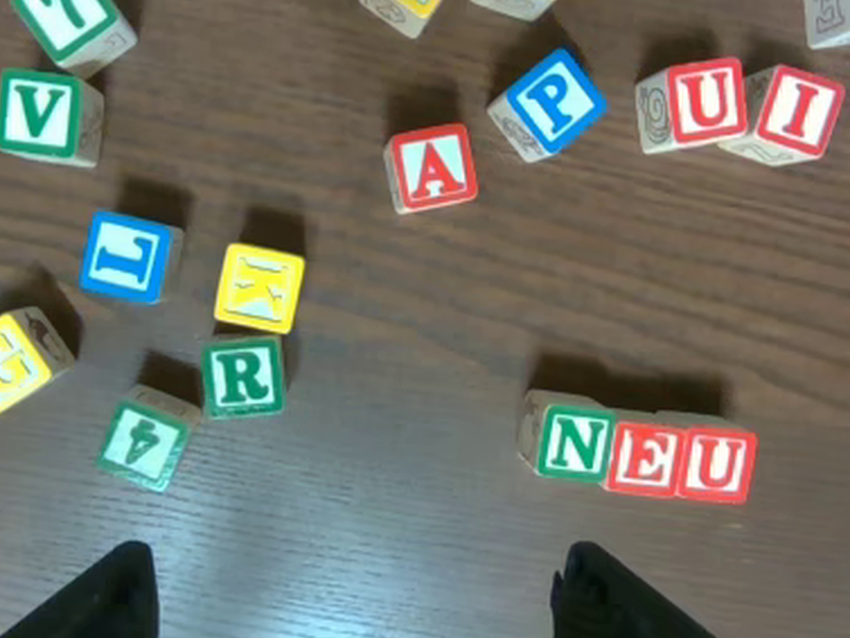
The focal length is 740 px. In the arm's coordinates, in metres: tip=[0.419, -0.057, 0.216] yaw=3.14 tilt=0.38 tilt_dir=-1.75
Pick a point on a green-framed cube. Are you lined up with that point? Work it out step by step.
Green-framed cube: pixel (242, 361)
Spot straight below the gripper: (310, 362)
Error right in the image ≈ -0.027 m
Error up in the image ≈ 0.004 m
Image right, in the arm's axes = (cos(yaw), sin(yaw)) = (cos(3.14), sin(3.14)) = (-1.000, 0.002)
Image up, in the arm's axes = (-sin(yaw), cos(yaw)) = (-0.002, -1.000)
Move = error right × image right + error up × image up = -0.027 × (-1.000, 0.002) + 0.004 × (-0.002, -1.000) = (0.027, -0.004) m
Target = tip + move = (0.419, -0.057) + (0.027, -0.004) = (0.446, -0.061) m
Length of the move = √(0.027² + (-0.004)²) = 0.027 m
Lined up (within 0.02 m)? 0.027 ≥ 0.02, so no
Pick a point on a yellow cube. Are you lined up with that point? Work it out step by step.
Yellow cube: pixel (262, 276)
Spot straight below the gripper: (310, 362)
Error right in the image ≈ -0.019 m
Error up in the image ≈ 0.038 m
Image right, in the arm's axes = (cos(yaw), sin(yaw)) = (cos(3.14), sin(3.14)) = (-1.000, 0.002)
Image up, in the arm's axes = (-sin(yaw), cos(yaw)) = (-0.002, -1.000)
Move = error right × image right + error up × image up = -0.019 × (-1.000, 0.002) + 0.038 × (-0.002, -1.000) = (0.019, -0.038) m
Target = tip + move = (0.419, -0.057) + (0.019, -0.038) = (0.438, -0.095) m
Length of the move = √(0.019² + (-0.038)²) = 0.042 m
Lined up (within 0.02 m)? 0.042 ≥ 0.02, so no
